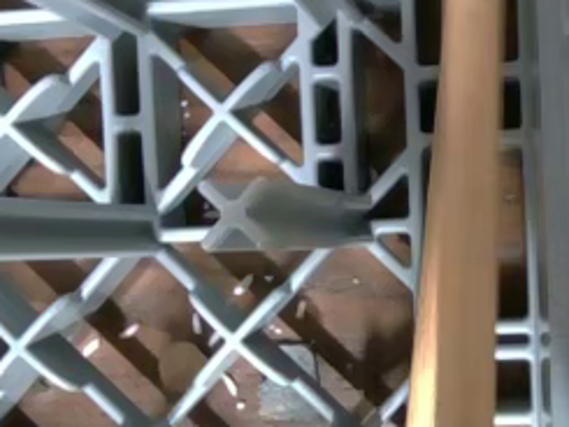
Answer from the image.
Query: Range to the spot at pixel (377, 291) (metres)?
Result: approx. 0.190 metres
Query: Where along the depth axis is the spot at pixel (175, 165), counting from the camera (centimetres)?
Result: approx. 19.8 centimetres
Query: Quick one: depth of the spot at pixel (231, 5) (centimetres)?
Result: approx. 18.7 centimetres
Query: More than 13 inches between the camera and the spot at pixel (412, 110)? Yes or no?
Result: no
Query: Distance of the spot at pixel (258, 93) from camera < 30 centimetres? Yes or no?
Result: yes
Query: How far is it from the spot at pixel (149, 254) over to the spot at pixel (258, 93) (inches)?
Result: approx. 1.8 inches
